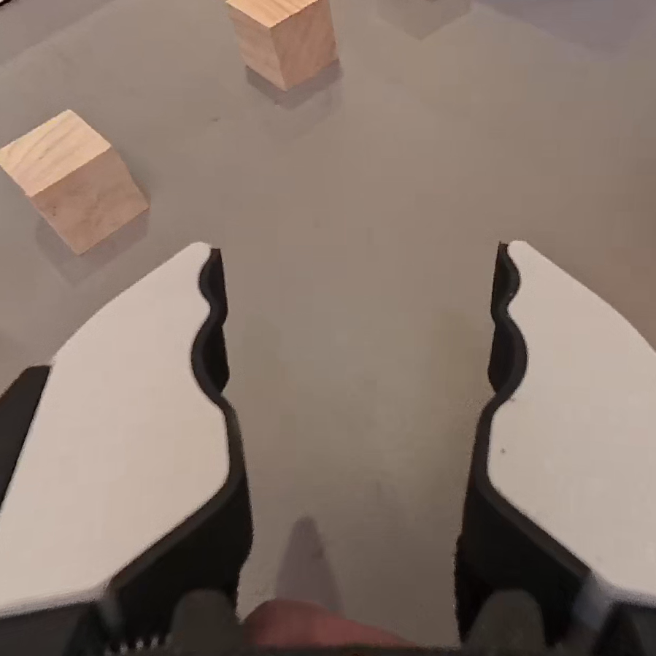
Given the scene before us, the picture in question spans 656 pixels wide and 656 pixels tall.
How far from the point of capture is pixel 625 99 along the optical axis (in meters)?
0.267

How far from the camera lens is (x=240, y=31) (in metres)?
0.305

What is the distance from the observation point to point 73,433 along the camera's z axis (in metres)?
0.082

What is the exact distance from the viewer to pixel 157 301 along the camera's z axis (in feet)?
0.348

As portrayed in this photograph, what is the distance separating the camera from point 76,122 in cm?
25.9

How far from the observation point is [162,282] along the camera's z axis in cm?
11.1

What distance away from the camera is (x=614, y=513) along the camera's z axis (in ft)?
0.223

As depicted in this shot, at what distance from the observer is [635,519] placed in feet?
0.220

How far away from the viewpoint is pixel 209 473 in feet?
0.248
